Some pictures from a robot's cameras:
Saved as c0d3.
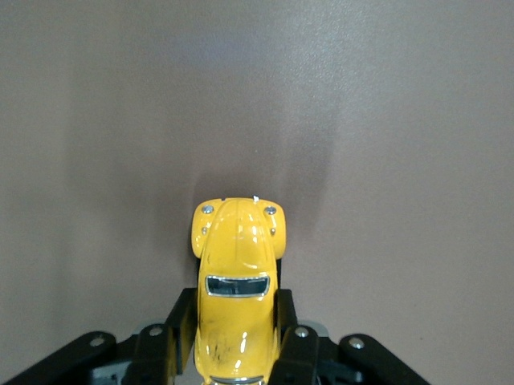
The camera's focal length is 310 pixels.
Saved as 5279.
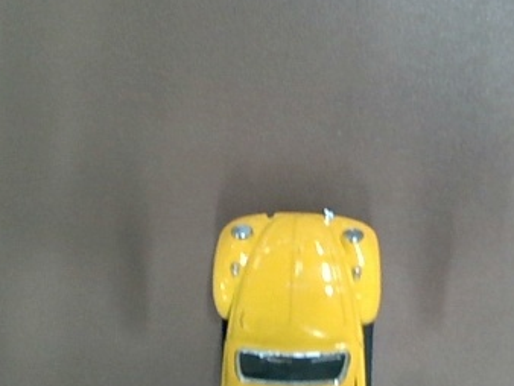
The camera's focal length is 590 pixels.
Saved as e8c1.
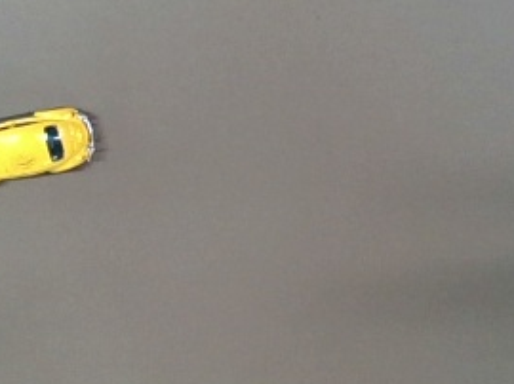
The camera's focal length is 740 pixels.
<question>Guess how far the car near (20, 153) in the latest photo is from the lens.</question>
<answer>Close to 50.9 cm.</answer>
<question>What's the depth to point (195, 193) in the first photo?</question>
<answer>Point (195, 193) in the first photo sits about 16.3 cm away.</answer>
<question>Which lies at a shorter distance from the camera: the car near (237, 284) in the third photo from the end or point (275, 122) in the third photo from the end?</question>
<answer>The car near (237, 284) in the third photo from the end is closer to the camera.</answer>
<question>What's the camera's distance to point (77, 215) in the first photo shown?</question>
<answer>16.2 cm.</answer>
